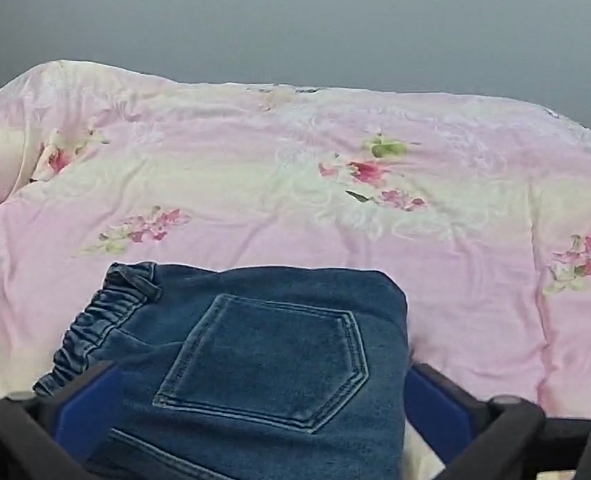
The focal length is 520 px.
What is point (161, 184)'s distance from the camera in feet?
2.678

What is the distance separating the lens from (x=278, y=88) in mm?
1151

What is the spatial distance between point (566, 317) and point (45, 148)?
0.941 m

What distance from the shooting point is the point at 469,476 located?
0.068 meters

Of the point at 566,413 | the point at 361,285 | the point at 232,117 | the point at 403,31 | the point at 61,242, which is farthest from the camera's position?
the point at 403,31

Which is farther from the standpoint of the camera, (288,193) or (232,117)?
(232,117)

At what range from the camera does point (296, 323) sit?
17.73 inches

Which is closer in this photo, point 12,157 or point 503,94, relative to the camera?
point 12,157

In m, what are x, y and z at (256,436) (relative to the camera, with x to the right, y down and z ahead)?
(-0.027, 0.141, 0.358)

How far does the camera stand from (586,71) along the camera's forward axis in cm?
186.1

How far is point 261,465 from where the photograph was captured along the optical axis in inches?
13.41

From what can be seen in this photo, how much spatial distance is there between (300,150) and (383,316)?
49.3 cm

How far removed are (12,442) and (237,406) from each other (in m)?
0.324

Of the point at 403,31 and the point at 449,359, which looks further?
the point at 403,31

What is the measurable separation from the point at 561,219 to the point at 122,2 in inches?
87.32

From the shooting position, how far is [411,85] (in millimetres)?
2064

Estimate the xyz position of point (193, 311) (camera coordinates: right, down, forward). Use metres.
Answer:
(-0.094, 0.065, 0.473)

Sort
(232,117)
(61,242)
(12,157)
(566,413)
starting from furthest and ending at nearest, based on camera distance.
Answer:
1. (232,117)
2. (12,157)
3. (61,242)
4. (566,413)

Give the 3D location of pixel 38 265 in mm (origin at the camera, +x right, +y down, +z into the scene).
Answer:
(-347, 33, 647)

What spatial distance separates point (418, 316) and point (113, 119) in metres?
0.837

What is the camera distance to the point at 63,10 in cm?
230.5

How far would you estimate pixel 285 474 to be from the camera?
0.337 m

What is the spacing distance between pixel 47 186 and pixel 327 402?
26.21 inches
